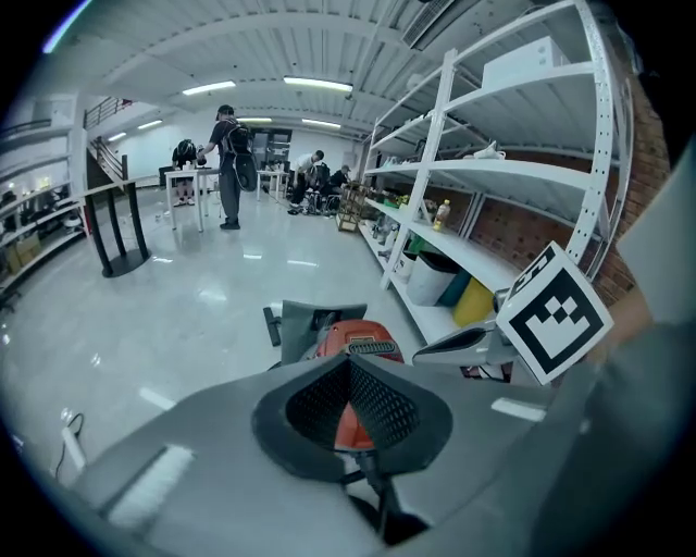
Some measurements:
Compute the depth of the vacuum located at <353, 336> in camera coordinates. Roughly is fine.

362 millimeters

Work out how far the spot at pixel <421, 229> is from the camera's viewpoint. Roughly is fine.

952 millimeters

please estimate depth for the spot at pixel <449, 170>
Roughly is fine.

736 millimeters

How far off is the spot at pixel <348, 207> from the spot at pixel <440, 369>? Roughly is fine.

2851 millimeters

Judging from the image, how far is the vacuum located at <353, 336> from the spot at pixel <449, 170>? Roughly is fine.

982 millimeters

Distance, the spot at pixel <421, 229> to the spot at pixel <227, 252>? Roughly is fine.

1643 millimeters

